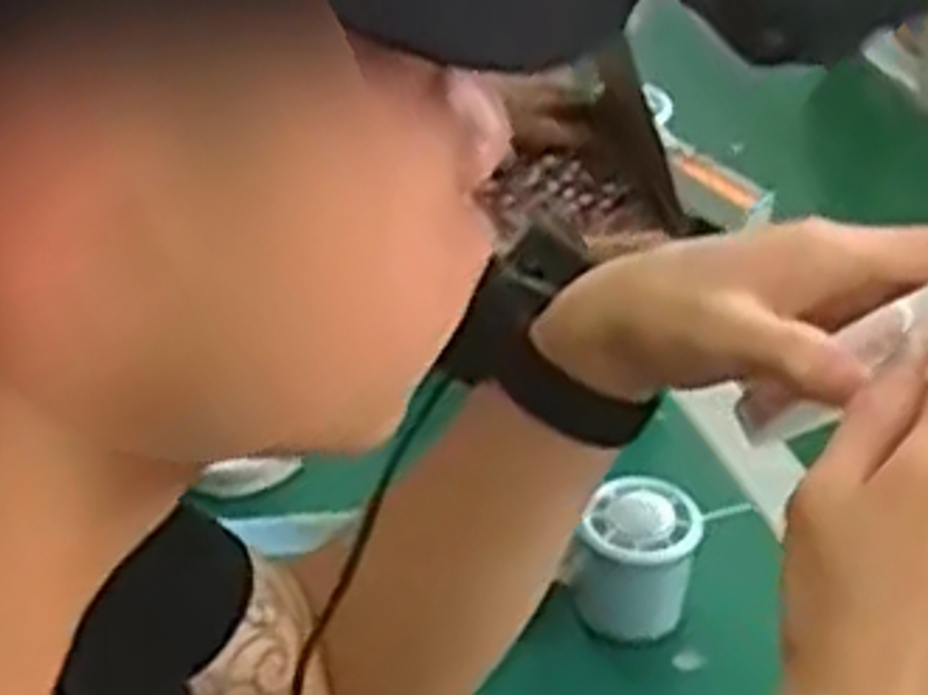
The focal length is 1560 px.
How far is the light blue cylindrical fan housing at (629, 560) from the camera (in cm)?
74.5
